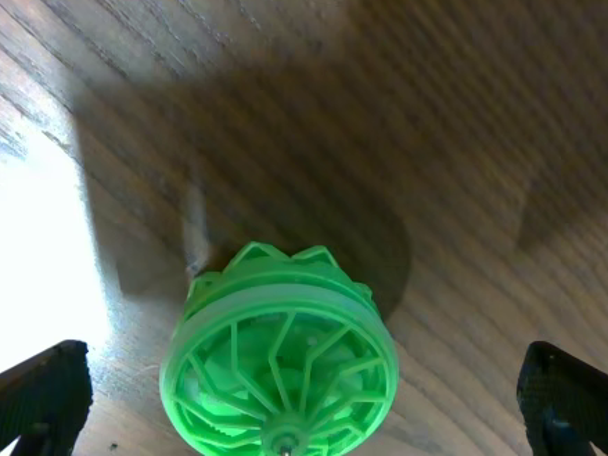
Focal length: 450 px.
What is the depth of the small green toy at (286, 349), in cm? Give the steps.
Physical size ≈ 4.7 cm
Opposite edges: (169, 349), (394, 349)
Size in pixels = 394 - 169 = 225 px
Depth = focal length * physical size / size in pixels = 450 * 4.7 / 225 = 9.4 cm
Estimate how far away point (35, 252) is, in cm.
10.7
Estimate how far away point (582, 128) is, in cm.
10.5
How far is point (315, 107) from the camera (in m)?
0.10
